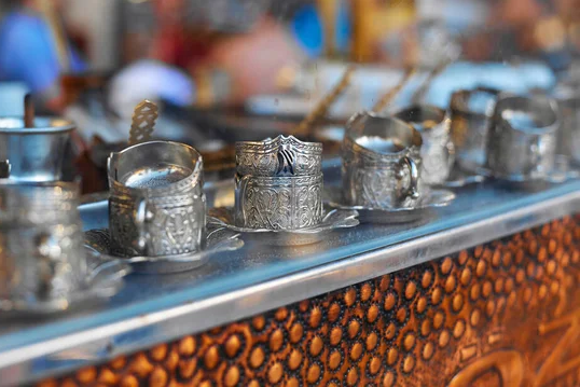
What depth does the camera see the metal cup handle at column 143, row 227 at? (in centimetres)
60.9 centimetres.
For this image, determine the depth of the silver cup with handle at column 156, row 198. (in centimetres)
60.6 centimetres.
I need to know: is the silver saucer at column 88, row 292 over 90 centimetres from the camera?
No.
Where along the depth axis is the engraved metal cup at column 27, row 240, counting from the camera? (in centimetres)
55.1 centimetres.
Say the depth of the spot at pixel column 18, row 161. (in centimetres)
71.2 centimetres.
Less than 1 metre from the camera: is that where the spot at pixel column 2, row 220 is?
Yes.
